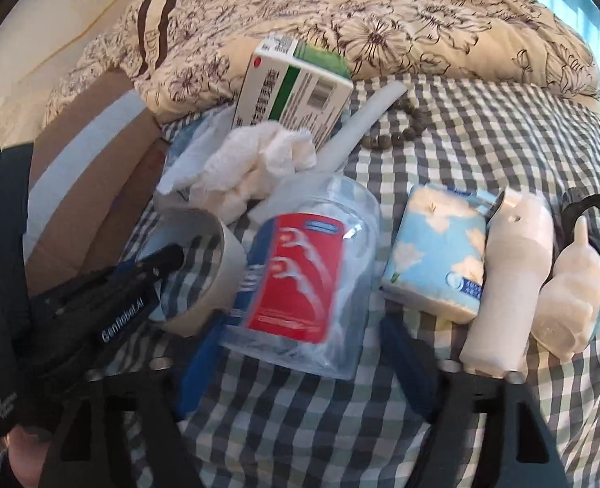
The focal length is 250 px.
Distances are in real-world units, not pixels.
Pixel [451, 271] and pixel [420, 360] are 51 millimetres apart.
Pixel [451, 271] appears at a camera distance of 106 millimetres.
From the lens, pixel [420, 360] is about 76 millimetres away.
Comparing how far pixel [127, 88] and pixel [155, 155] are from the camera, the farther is pixel [155, 155].
